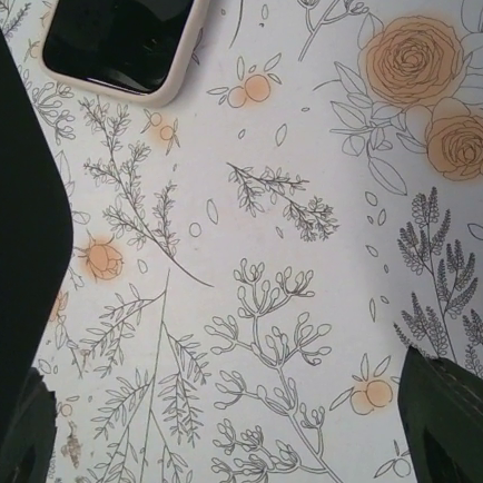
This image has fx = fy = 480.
How far forward, along the gripper's axis, is the phone from the tips of the jaws, in inches? No need to be exact.
7 inches

How far forward, along the gripper's axis, is the beige case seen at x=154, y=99 from the tips of the jaws, in inches? No need to be exact.
6 inches

How do I reposition the tool tip sideways and up or down so it's aimed at the phone, in inches? No need to be exact.
2 inches left; 3 inches up

In this picture, the beige case is left of the gripper or right?
left

